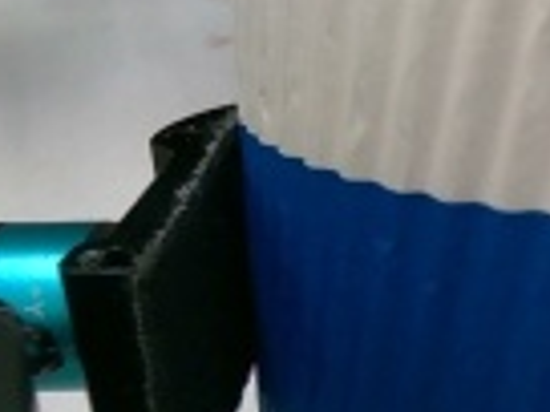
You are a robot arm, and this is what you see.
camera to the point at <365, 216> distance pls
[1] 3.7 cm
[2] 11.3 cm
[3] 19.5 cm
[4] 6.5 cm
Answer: 4
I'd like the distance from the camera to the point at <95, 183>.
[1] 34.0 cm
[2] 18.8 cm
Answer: 1
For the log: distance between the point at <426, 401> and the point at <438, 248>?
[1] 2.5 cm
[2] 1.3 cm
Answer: 2
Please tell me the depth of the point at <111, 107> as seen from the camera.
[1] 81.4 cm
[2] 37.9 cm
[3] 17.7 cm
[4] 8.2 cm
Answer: 2
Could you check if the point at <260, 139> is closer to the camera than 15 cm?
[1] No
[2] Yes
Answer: 2
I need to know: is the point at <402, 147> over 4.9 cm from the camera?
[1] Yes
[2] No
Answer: 1
